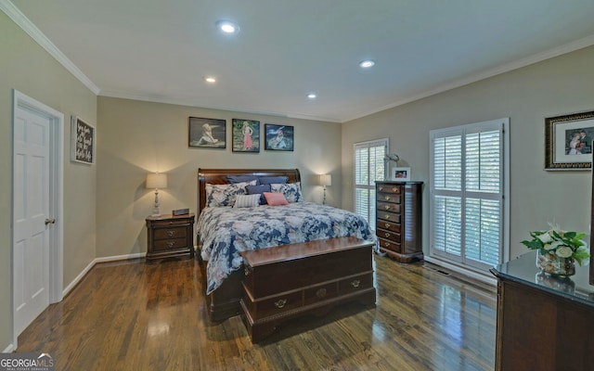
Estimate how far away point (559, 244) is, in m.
1.162
